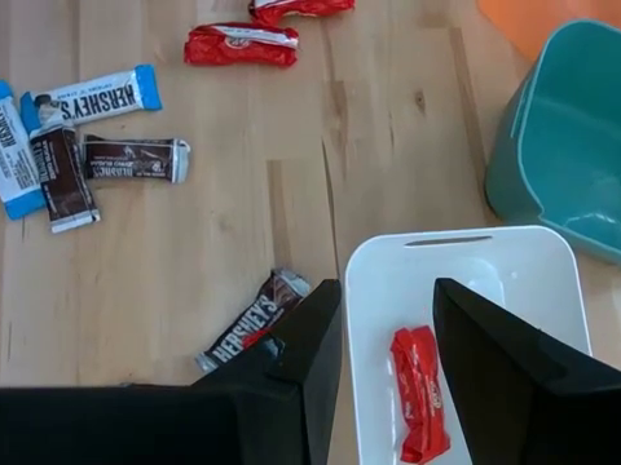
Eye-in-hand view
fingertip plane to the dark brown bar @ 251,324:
14.6 cm
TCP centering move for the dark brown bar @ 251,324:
8.2 cm to the left and 10.3 cm down
